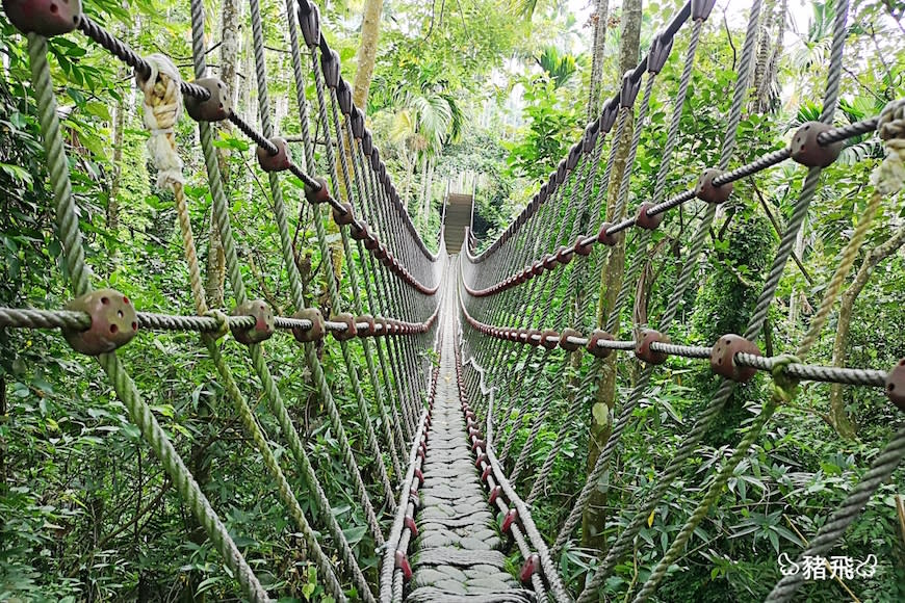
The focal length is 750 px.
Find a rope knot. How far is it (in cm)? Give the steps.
Pixel: (162, 118)
Edge pixels: (158, 54), (167, 187)
Apparent size = sqrt((167 - 158)^2 + (187 - 54)^2) = 133 px
Actual size: about 17.0 cm
Depth = focal length * actual size / apparent size = 750 * 17.0 / 133 = 95.9 cm
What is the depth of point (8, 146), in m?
1.314
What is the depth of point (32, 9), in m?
0.798
